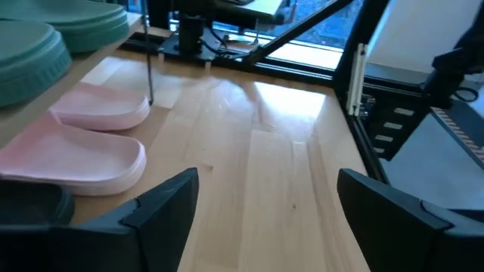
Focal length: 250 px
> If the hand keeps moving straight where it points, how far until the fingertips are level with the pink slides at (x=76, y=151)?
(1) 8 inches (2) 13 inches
1
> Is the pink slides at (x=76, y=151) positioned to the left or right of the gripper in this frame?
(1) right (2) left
2
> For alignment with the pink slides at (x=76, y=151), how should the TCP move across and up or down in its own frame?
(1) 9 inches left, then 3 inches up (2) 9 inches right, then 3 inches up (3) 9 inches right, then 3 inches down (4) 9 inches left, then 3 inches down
4
